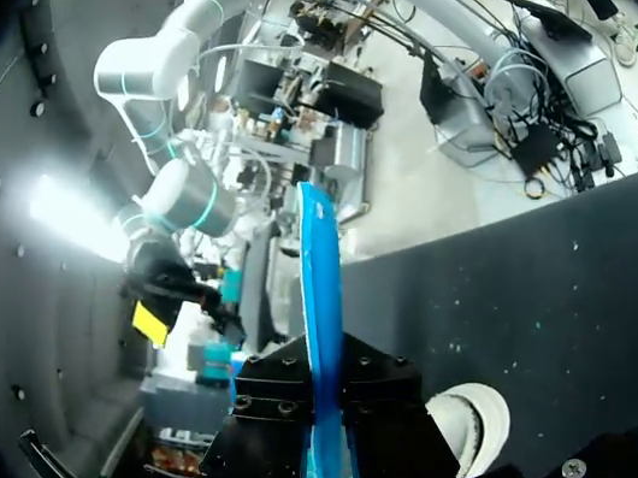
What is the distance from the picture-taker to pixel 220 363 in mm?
1631

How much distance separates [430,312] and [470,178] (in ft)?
3.081

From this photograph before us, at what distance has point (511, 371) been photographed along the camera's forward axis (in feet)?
0.447

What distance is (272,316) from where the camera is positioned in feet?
4.117

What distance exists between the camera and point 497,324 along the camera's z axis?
0.535ft

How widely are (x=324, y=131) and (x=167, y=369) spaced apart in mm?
4594

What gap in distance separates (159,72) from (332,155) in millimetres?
1698

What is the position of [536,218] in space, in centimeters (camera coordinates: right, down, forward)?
(17.1, -1.8, 14.6)

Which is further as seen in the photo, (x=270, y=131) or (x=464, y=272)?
(x=270, y=131)

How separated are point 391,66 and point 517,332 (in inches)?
99.39

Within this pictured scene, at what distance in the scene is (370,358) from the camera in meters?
0.089

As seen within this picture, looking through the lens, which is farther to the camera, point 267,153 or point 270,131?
point 270,131

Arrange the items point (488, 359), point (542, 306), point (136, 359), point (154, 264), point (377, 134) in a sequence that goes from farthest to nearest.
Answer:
1. point (136, 359)
2. point (377, 134)
3. point (154, 264)
4. point (488, 359)
5. point (542, 306)

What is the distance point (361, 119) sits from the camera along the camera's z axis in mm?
2036

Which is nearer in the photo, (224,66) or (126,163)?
(126,163)

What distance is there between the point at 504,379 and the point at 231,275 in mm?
2760

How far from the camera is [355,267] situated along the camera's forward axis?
16.12 inches

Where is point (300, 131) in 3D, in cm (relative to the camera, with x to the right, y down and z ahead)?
(-22.9, -126.7, 282.0)

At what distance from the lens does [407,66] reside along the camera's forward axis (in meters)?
1.689

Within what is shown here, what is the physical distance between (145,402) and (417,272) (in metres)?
1.896

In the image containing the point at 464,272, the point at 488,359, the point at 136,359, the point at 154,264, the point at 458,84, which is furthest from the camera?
the point at 136,359

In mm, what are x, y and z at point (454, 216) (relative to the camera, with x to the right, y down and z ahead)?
(627, -111, 1062)

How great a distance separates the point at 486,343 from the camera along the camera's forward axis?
16.7 centimetres
